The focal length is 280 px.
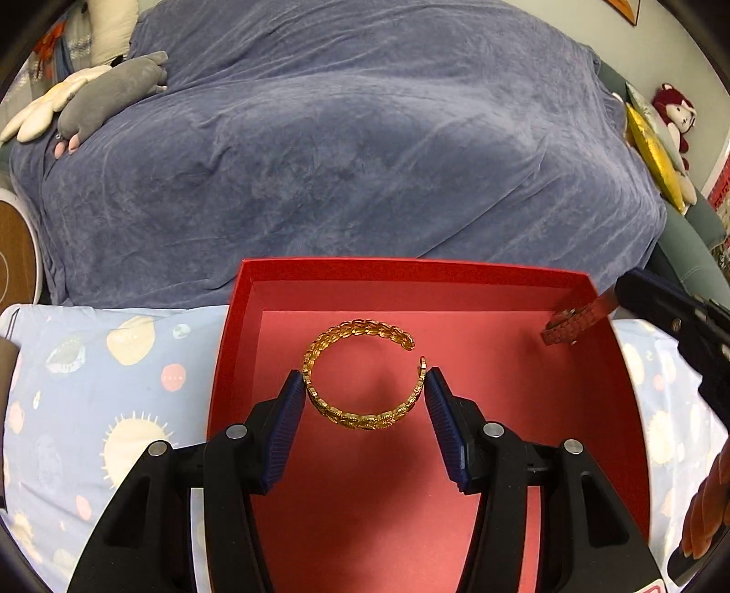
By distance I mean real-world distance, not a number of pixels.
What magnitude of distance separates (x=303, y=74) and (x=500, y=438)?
32.91 inches

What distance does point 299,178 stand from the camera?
19.22 inches

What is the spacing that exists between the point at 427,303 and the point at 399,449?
0.093 metres

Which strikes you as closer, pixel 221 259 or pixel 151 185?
pixel 151 185

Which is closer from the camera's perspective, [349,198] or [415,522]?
[415,522]

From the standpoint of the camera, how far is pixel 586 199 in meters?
0.522

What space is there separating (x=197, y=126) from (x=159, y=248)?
318 mm

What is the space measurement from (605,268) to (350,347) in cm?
89.2

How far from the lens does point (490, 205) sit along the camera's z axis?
0.536 metres

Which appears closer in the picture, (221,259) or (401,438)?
(401,438)

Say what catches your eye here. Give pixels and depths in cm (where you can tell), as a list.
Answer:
- gold open cuff bracelet [360, 378]
- light blue planet-print cloth [91, 365]
- blue-grey cover [365, 136]: 44.9 cm
- red box [410, 273]: 15.9 cm
- band [570, 321]

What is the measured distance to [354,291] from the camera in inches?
6.59

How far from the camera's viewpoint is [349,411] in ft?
0.492

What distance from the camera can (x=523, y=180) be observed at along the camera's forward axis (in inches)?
19.80

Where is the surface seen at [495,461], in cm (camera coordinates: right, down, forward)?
(3.5, 4.2, 6.2)

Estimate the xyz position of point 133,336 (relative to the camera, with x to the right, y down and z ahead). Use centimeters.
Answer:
(-17.0, 2.2, 15.4)

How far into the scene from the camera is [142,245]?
53.8 centimetres

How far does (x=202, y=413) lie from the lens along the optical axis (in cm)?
13.8
